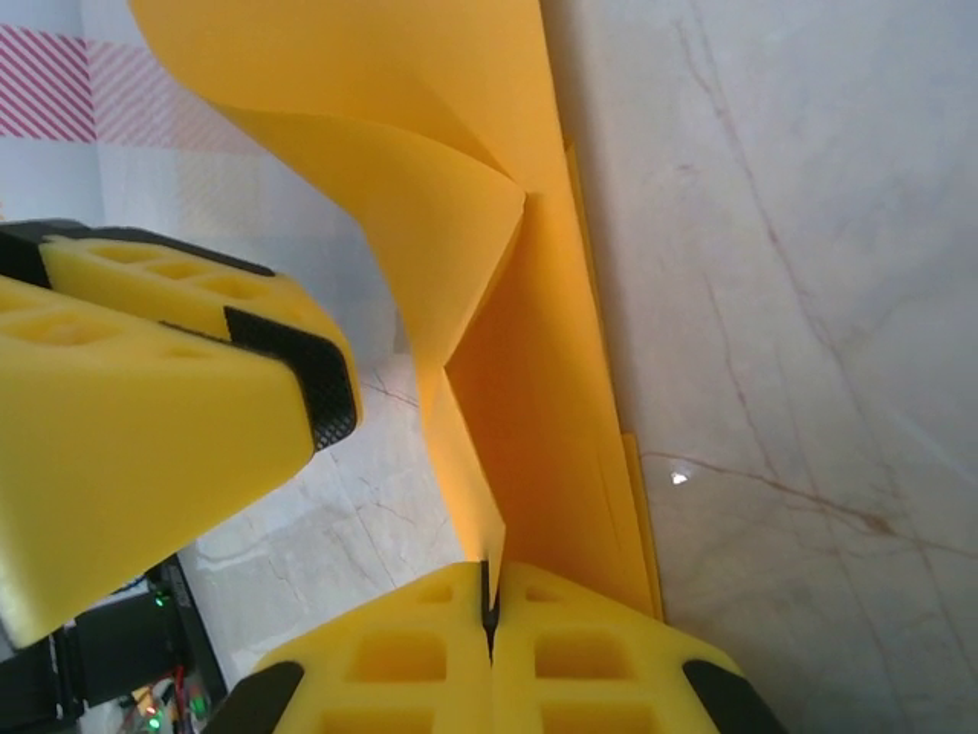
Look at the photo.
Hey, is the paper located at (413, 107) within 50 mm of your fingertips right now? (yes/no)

no

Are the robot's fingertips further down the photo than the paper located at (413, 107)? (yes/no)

yes

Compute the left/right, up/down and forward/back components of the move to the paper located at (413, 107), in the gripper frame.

left by 13 mm / up by 67 mm / forward by 44 mm

